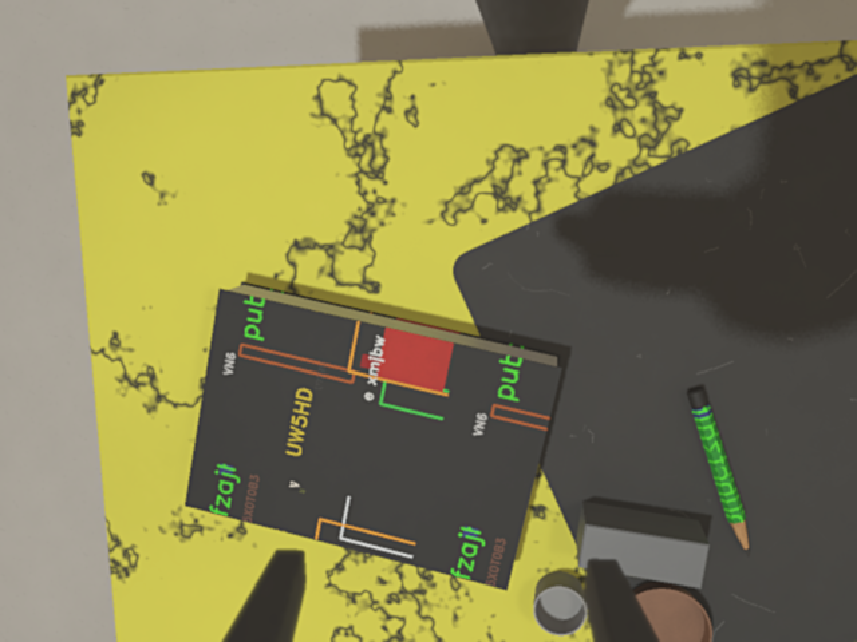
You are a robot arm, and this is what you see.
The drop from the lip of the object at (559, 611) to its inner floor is 0.015 m.
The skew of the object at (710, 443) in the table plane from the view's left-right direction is 70 degrees.
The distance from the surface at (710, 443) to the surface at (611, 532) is 0.075 m.
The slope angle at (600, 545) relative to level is 0 degrees.
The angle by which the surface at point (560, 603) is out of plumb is 90 degrees.
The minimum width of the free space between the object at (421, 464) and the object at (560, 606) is 0.020 m.
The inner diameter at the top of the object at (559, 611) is 0.029 m.
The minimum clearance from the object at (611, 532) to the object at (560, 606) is 0.021 m.
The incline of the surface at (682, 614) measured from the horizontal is 0 degrees.
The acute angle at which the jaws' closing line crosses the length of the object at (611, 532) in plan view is 6 degrees.
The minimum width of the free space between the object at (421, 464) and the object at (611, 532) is 0.032 m.
